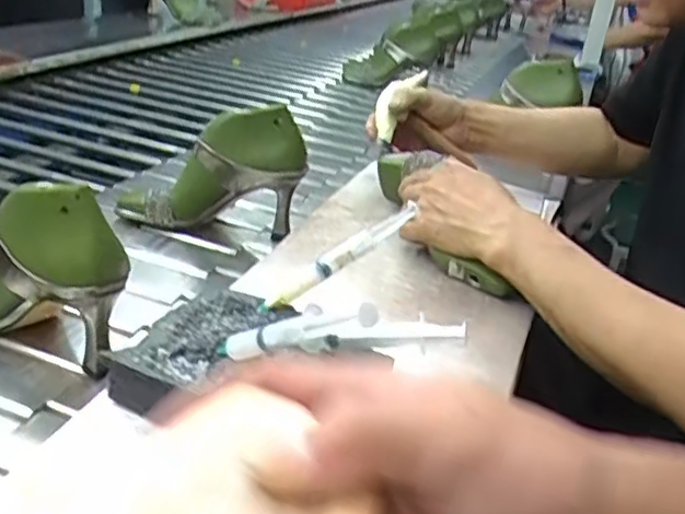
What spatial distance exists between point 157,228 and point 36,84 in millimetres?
675

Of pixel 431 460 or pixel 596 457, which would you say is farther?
pixel 596 457

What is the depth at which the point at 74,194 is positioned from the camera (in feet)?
1.711

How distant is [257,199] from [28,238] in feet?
1.315

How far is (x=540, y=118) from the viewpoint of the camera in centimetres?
90.4

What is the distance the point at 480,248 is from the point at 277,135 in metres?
0.276

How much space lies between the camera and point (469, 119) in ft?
2.907

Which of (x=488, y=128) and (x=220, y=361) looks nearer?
(x=220, y=361)

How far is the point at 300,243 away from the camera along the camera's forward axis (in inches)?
28.65

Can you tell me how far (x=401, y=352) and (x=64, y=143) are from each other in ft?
2.623

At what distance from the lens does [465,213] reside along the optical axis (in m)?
0.663

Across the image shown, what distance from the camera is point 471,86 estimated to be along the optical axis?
217.6 centimetres

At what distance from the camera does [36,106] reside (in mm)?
1242

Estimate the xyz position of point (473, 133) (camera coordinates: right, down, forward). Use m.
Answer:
(0.162, -0.153, 0.892)

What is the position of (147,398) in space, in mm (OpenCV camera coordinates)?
(-121, 88, 445)

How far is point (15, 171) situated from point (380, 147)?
1.618 ft

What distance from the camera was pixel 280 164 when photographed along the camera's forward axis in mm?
816

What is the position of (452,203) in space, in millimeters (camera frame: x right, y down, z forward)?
(104, -50, 677)

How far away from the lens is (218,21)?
1.953 m

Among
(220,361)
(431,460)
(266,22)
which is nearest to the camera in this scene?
(431,460)

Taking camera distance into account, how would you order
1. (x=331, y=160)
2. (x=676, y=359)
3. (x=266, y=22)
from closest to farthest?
1. (x=676, y=359)
2. (x=331, y=160)
3. (x=266, y=22)

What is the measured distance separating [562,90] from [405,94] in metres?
0.344

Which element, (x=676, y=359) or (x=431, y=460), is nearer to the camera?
(x=431, y=460)
